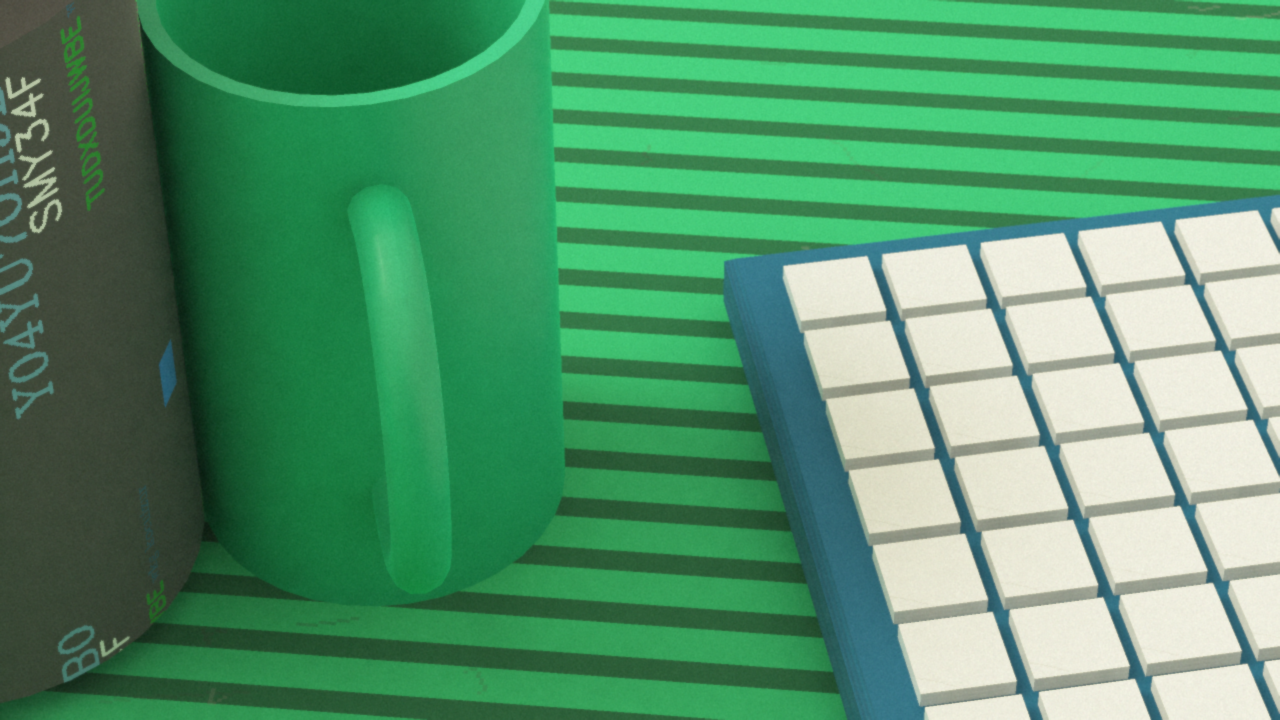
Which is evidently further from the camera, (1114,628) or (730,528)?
(730,528)

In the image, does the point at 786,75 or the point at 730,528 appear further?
the point at 786,75

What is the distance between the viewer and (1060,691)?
1.770ft

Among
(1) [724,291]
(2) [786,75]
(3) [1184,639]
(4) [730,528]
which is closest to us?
(3) [1184,639]

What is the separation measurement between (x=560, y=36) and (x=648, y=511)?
14.8 cm

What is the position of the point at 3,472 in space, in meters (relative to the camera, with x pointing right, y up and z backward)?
(-0.100, -0.018, -0.524)

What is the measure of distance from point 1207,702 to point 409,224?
0.494ft

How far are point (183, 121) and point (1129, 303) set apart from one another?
0.187 m

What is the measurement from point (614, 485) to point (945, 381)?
6.3 centimetres

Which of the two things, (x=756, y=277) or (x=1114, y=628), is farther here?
(x=756, y=277)

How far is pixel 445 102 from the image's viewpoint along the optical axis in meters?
0.514

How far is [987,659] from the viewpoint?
54.5 centimetres

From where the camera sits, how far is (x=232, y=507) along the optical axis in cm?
57.9

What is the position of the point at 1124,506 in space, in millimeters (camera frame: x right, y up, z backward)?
(84, -25, -574)

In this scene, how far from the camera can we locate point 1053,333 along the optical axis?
0.607 m

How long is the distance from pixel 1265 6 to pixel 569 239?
167mm

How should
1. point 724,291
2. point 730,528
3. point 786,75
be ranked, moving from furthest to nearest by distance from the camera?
point 786,75, point 724,291, point 730,528

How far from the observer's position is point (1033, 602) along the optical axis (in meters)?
0.558

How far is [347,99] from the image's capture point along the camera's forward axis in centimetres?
51.0

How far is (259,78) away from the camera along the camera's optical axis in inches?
22.62

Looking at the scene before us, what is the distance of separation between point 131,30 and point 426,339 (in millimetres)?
66

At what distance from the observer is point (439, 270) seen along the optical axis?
21.05 inches

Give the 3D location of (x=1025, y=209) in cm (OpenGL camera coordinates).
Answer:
(7.7, 3.0, -66.1)
